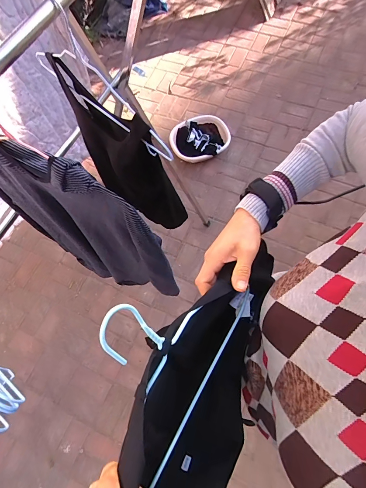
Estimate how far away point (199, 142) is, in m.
1.677
